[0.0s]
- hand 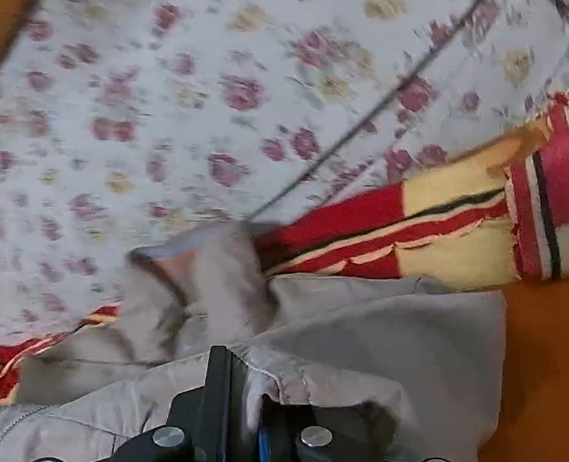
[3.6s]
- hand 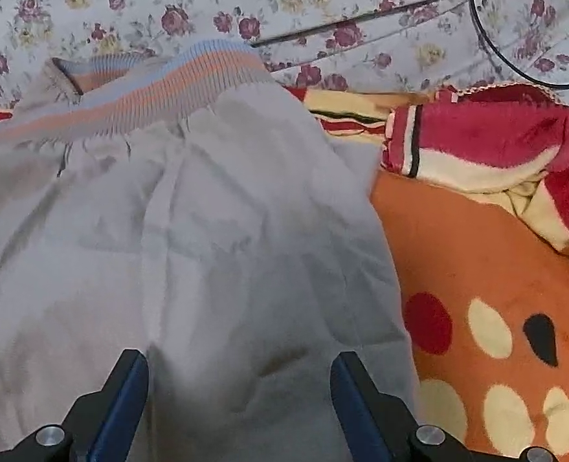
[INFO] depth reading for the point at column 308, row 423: 0.111 m
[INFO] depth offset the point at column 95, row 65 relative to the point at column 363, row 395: 0.219 m
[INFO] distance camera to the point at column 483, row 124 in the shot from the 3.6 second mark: 0.287 m
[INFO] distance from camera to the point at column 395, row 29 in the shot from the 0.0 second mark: 0.235 m
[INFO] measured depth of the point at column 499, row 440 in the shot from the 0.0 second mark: 0.140 m
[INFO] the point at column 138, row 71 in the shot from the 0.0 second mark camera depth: 0.307 m
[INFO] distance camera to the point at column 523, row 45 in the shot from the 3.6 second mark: 0.319 m
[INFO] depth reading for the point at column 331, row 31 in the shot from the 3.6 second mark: 0.320 m
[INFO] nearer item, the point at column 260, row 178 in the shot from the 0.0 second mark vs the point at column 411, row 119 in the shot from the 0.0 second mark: the point at column 411, row 119 in the shot from the 0.0 second mark
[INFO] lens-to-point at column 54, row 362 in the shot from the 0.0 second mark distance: 0.306 m
